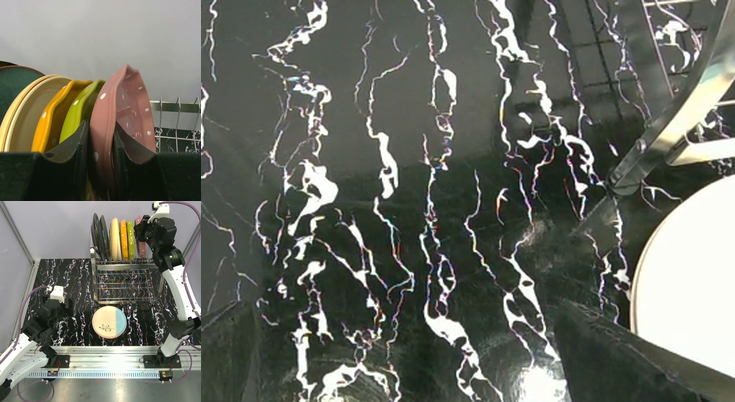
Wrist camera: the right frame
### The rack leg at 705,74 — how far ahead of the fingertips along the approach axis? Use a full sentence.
Looking down the gripper's axis, the fingertips are behind the rack leg at 705,74 by 13.8 cm.

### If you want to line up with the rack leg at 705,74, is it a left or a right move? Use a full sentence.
The side of the gripper that the rack leg at 705,74 is on is the right.

